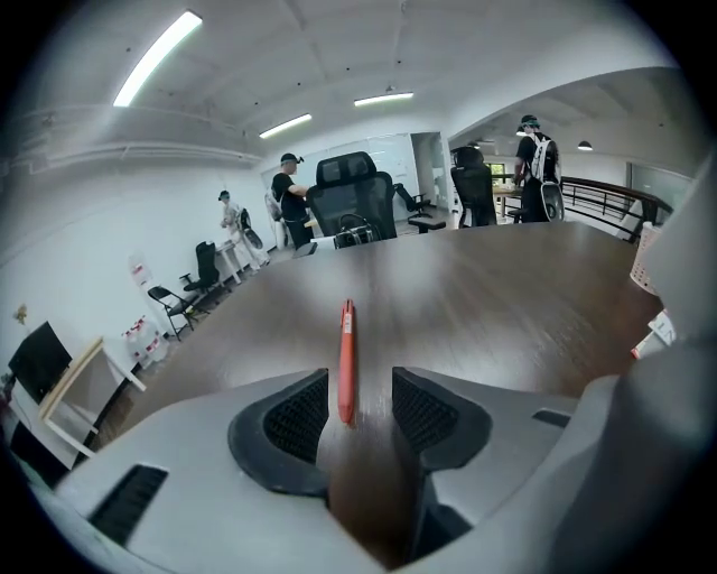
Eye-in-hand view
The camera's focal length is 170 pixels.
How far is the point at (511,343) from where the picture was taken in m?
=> The camera is 0.115 m from the point at (511,343).
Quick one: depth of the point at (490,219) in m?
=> Somewhere near 1.150 m.
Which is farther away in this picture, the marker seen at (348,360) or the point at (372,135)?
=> The point at (372,135) is further away.
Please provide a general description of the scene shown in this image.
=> The image presents a wide fisheye view of an office-like room with white walls, ceiling lights and a dark tabletop in the foreground. A gripper extends over the table from the bottom of the frame. Several people wearing dark caps or headgear stand in the background among chairs and other furniture.
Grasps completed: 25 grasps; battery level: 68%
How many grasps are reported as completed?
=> 25 grasps
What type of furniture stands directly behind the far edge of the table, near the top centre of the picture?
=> It is a black office chair with a headrest.
